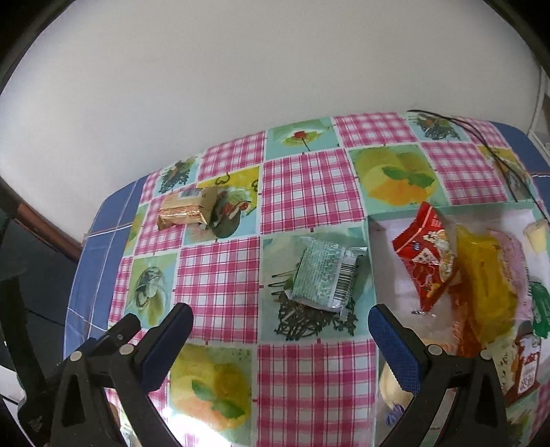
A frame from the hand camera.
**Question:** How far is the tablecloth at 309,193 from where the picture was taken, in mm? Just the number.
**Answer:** 253

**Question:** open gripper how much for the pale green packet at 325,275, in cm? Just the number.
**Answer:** 5.0

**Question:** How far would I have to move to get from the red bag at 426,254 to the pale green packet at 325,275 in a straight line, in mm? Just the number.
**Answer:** 91

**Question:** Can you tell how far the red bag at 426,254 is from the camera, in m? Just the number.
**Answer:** 0.142

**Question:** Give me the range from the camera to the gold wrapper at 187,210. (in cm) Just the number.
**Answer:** 26.0

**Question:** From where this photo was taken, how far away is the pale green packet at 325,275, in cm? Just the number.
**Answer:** 18.2

